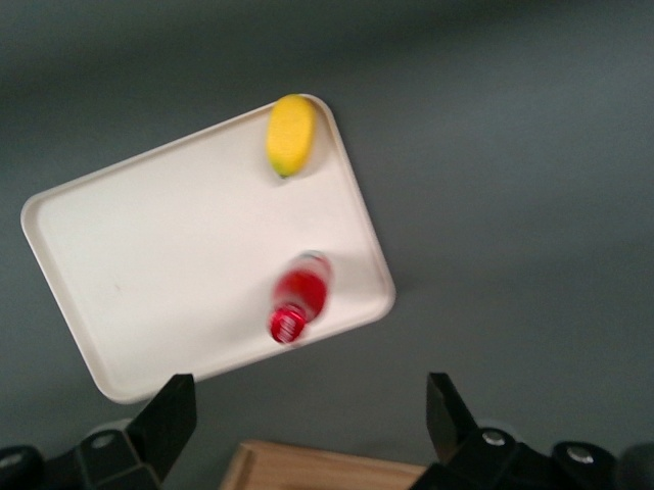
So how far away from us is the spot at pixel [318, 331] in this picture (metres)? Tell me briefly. In this image, the depth of the spot at pixel [318, 331] is roughly 0.433 m.
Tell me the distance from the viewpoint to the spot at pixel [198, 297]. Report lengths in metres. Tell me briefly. The range from the camera to the spot at pixel [198, 297] is 0.426 m.
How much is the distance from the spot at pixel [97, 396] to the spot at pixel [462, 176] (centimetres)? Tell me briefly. Between the spot at pixel [97, 396] and the spot at pixel [462, 176], the distance is 47.0 cm.
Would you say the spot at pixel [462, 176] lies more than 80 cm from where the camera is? no
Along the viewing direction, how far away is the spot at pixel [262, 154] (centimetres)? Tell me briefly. The distance from the camera to the spot at pixel [262, 154] is 40.6 cm.
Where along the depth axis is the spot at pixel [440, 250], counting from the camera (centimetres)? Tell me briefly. The distance between the lens and the spot at pixel [440, 250] is 42.2 cm.
